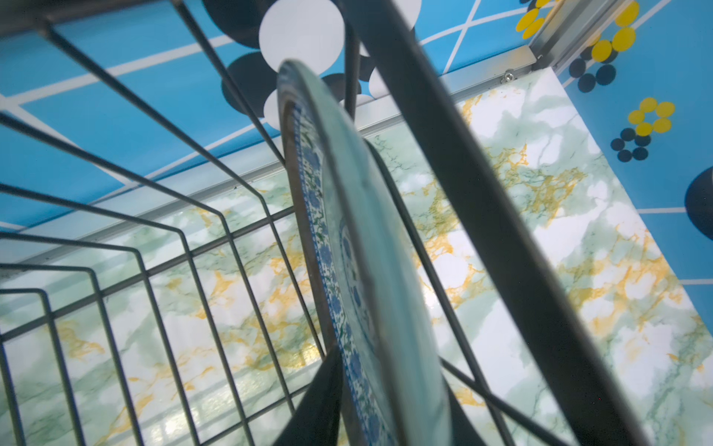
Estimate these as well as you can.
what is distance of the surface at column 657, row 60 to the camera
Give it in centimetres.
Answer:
In camera coordinates, the surface at column 657, row 60 has a depth of 21.7 cm.
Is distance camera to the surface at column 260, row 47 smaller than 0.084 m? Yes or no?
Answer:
no
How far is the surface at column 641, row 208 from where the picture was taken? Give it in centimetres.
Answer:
In camera coordinates, the surface at column 641, row 208 has a depth of 26.4 cm.
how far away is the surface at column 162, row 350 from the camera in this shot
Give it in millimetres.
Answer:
The estimated depth of the surface at column 162, row 350 from the camera is 164 mm.
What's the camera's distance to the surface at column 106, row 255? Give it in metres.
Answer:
The surface at column 106, row 255 sits 0.173 m from the camera.
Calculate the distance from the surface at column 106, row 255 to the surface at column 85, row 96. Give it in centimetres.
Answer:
The surface at column 106, row 255 and the surface at column 85, row 96 sit about 9.6 cm from each other.
